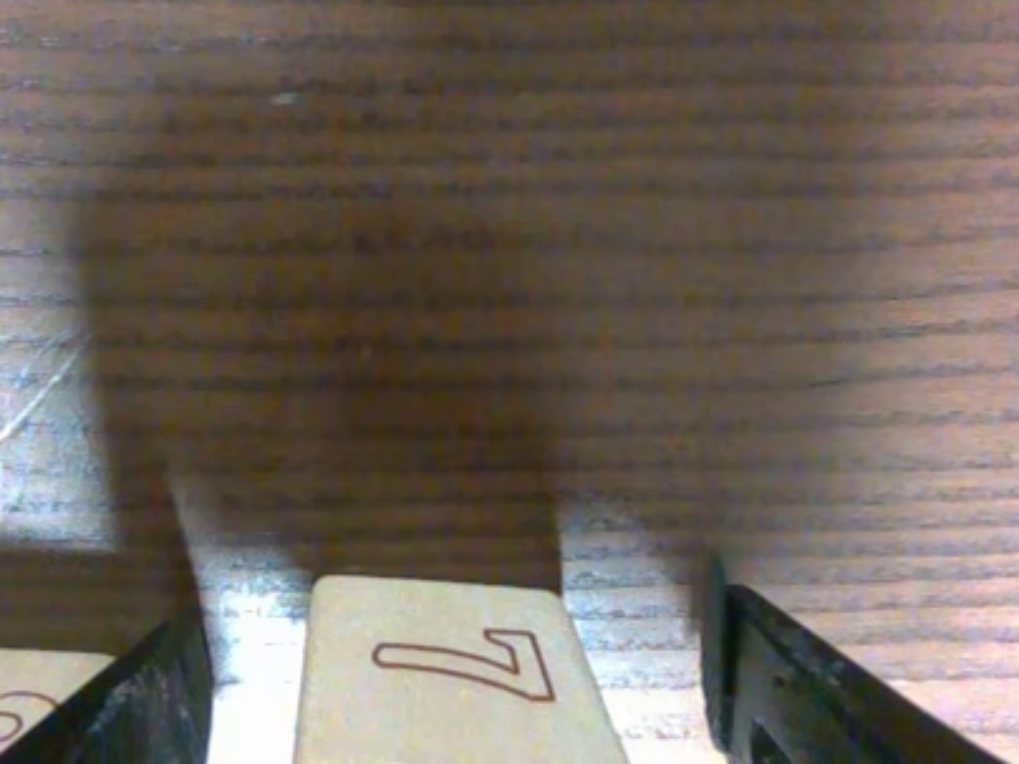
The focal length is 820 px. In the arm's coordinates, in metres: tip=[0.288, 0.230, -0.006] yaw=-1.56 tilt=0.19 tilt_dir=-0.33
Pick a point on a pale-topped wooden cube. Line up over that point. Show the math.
Pale-topped wooden cube: at (455, 735)
Spot straight below the gripper: (432, 677)
Error right in the picture ≈ 0.001 m
Error up in the picture ≈ 0.008 m (as if seen from straight overhead; perspective puts the point's pixel below the landing spot)
Picture right, in the arm's axes = (cos(yaw), sin(yaw)) = (cos(-1.56), sin(-1.56)) = (0.011, -1.000)
Picture up, in the arm's axes = (-sin(yaw), cos(yaw)) = (1.000, 0.011)
Move = error right × picture right + error up × picture up = 0.001 × (0.011, -1.000) + 0.008 × (1.000, 0.011) = (0.008, -0.001) m
Goal = tip + move = (0.288, 0.230) + (0.008, -0.001) = (0.296, 0.229) m
Distance to move = √(0.008² + (-0.001)²) = 0.008 m
Lined up already (within 0.02 m)? 0.008 < 0.02, so yes
